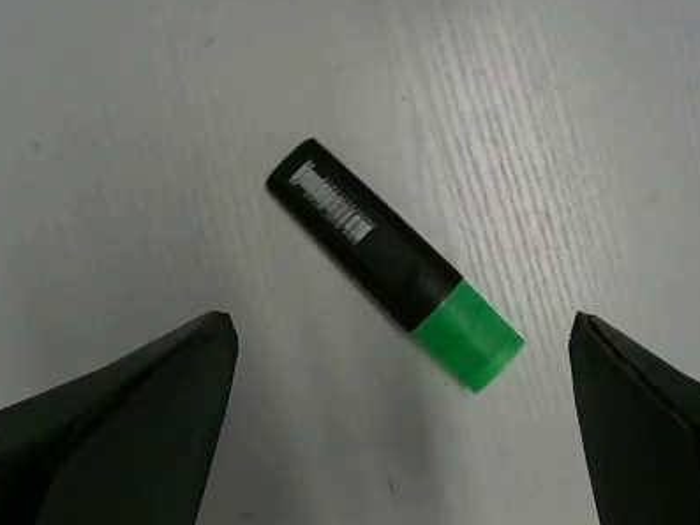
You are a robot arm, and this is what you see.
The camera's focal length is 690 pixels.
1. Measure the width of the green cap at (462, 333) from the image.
3.1 cm
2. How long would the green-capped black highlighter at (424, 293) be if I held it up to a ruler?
10.4 cm
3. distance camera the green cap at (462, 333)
23.8 cm
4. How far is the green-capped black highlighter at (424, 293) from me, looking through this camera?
23.7 cm
